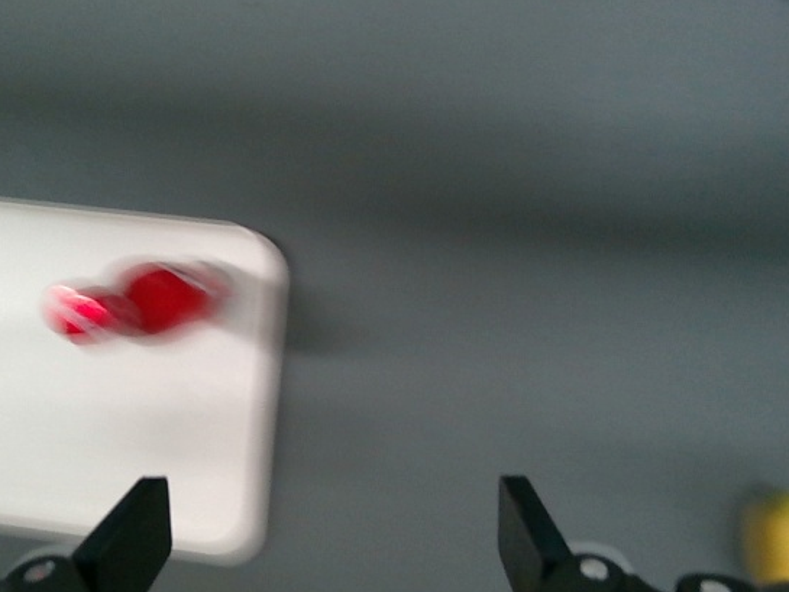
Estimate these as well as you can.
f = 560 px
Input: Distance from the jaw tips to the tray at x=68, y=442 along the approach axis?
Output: 289 mm.
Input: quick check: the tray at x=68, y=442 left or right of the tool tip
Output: Left.
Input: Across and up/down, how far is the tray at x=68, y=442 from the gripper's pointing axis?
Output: Left by 234 mm, down by 105 mm.
